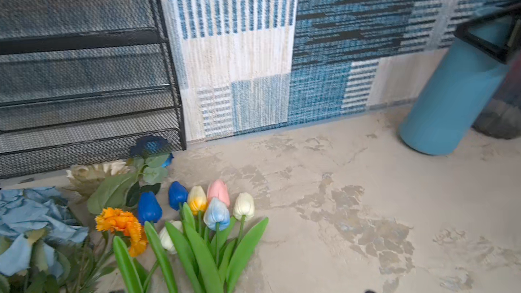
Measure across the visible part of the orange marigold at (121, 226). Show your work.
Real size: about 7.6 cm
Opposite edges: (102, 211), (146, 246)
Apparent size = sqrt((146 - 102)^2 + (246 - 211)^2) = 56 px
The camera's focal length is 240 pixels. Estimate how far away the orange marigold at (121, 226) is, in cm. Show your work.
Distance = focal length * real size / apparent size = 240 * 7.6 / 56 = 32.6 cm
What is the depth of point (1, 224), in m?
0.273
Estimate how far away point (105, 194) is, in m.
0.367
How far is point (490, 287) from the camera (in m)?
0.302
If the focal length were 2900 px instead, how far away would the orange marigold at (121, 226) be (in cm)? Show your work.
Distance = focal length * real size / apparent size = 2900 * 7.6 / 56 = 393.6 cm
